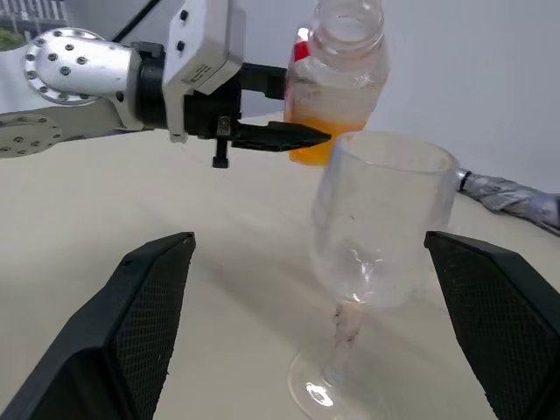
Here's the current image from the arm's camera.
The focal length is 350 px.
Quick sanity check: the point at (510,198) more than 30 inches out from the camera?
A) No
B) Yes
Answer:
A)
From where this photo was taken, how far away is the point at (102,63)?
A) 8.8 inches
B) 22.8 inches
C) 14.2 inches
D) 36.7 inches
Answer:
A)
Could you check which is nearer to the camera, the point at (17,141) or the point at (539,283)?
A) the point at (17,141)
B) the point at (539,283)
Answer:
B)
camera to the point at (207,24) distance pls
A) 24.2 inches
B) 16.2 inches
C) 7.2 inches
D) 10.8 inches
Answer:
C)
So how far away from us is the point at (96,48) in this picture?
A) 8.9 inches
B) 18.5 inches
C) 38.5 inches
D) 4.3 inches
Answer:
A)
